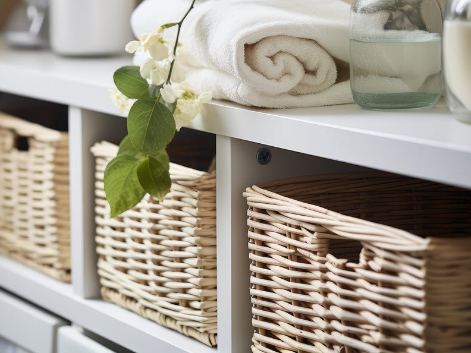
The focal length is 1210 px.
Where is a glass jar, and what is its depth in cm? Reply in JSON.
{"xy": [395, 37], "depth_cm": 113.0}
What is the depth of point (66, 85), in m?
1.406
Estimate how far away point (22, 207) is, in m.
1.542
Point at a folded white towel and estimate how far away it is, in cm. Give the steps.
Location: (258, 45)
Edge pixels: (131, 18), (345, 60)
Size in pixels = sqrt((345 - 131)^2 + (60 - 18)^2) = 218 px
Actual size: about 21.5 cm
Distance = focal length * actual size / size in pixels = 1210 * 21.5 / 218 = 119.3 cm
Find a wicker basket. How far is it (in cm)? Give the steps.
Location: (162, 251)
Edge pixels: (114, 145), (185, 334)
Size in pixels = sqrt((185 - 114)^2 + (334 - 145)^2) = 202 px
Actual size: about 21.5 cm
Distance = focal length * actual size / size in pixels = 1210 * 21.5 / 202 = 128.8 cm
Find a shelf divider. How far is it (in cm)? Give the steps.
Location: (86, 194)
Edge pixels: (80, 296), (90, 112)
Size in pixels = sqrt((90 - 80)^2 + (296 - 112)^2) = 184 px
Actual size: about 21.8 cm
Distance = focal length * actual size / size in pixels = 1210 * 21.8 / 184 = 143.4 cm
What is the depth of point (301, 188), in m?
1.182
